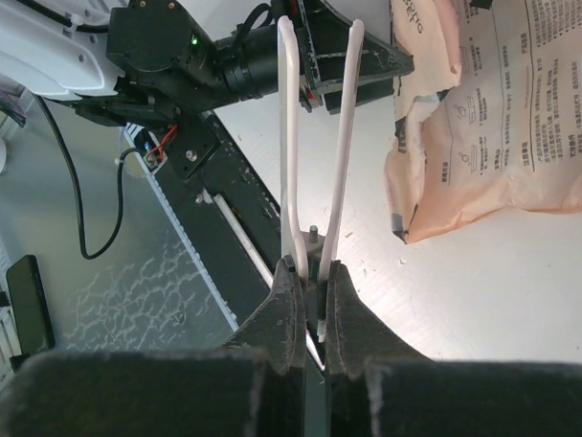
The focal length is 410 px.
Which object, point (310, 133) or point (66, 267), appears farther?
point (66, 267)

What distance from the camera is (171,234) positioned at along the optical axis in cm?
53.4

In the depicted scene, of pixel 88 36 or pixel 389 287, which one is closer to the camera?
pixel 88 36

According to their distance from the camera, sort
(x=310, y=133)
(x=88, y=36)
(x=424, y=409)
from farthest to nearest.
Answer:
(x=310, y=133)
(x=88, y=36)
(x=424, y=409)

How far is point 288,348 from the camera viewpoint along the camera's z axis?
2.98 inches

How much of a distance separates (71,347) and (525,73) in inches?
26.42

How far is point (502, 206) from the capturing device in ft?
1.05

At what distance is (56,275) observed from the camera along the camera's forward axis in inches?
26.02

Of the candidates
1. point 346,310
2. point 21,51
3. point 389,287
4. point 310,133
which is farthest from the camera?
point 310,133

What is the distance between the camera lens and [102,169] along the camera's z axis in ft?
2.03

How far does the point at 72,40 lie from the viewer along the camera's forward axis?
0.30 meters

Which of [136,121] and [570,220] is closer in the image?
[570,220]

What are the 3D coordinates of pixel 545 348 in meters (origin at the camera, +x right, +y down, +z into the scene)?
(0.203, 0.104, 0.312)

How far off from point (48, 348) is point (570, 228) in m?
0.70

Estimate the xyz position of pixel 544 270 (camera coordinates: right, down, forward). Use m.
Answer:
(0.204, 0.042, 0.316)

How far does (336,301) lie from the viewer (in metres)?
0.10

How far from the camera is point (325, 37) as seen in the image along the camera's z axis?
0.33m

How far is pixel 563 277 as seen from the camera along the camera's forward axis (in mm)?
308

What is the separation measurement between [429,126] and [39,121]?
0.66 meters

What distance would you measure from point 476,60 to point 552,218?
14.4cm

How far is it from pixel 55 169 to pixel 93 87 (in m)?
0.41

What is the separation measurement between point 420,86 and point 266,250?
235mm

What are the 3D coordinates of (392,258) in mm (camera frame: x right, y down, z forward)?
(97, 38, 384)
